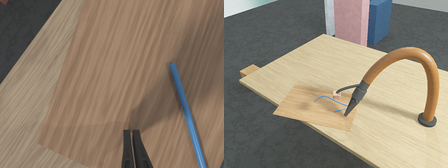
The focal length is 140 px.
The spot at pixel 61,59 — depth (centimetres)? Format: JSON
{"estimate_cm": 15.4}

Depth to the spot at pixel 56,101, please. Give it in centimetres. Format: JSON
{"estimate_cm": 15.1}

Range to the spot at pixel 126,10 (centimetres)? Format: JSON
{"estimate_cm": 14.3}

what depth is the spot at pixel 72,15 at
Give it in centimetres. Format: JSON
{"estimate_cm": 15.4}

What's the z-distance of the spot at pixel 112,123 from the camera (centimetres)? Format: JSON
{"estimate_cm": 14.0}

